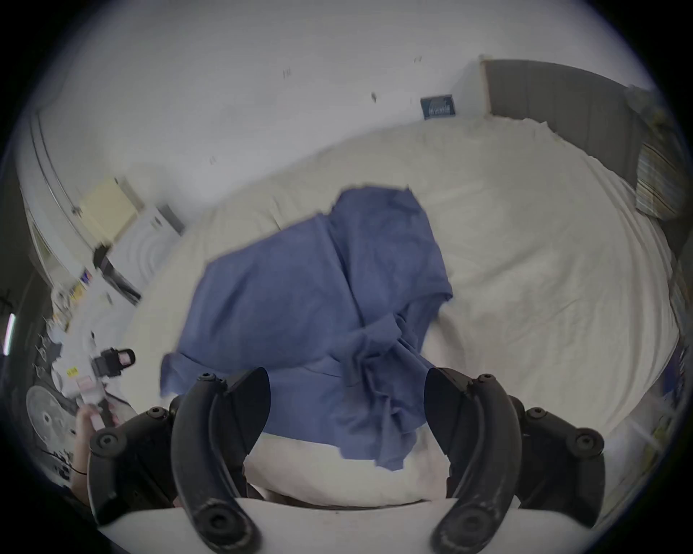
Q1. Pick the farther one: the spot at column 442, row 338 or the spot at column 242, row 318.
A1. the spot at column 242, row 318

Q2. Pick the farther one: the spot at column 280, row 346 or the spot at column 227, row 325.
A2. the spot at column 227, row 325

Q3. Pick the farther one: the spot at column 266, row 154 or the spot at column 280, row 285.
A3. the spot at column 266, row 154

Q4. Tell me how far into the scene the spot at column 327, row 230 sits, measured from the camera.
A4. about 36.9 cm

